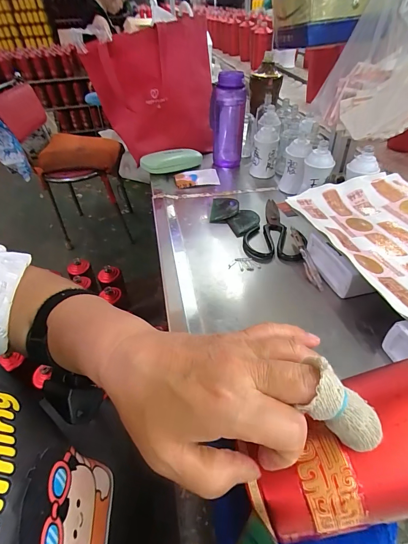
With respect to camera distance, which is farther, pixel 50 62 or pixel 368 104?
pixel 50 62

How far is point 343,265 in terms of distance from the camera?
425mm

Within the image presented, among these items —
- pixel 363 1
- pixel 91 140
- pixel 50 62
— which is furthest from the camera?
pixel 50 62

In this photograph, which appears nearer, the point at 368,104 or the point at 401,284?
the point at 401,284

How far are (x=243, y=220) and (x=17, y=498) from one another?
495mm

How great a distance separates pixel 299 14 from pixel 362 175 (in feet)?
0.875

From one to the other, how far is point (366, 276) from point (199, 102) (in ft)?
1.935

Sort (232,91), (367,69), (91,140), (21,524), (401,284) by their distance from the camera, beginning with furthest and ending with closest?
(91,140)
(232,91)
(367,69)
(401,284)
(21,524)

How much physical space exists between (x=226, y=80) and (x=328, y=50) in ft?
1.609

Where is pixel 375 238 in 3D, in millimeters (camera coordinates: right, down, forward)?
(252, -50, 462)

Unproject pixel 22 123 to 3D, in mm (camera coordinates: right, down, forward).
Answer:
(-862, -707, 1489)

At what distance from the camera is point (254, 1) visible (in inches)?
81.03

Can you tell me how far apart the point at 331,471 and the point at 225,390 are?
83 mm

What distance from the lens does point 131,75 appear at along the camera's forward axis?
689 mm

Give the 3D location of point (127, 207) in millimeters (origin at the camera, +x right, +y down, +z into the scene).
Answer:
(-444, -373, 1815)

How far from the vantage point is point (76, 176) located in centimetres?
134.2

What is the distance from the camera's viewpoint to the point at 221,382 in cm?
17.0

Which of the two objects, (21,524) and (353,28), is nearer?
(21,524)

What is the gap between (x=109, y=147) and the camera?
4.728 feet

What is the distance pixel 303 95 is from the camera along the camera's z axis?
1242 mm

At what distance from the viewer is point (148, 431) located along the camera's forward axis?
0.173 m

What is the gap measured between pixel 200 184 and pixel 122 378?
56.5 centimetres

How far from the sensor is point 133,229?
1.718m
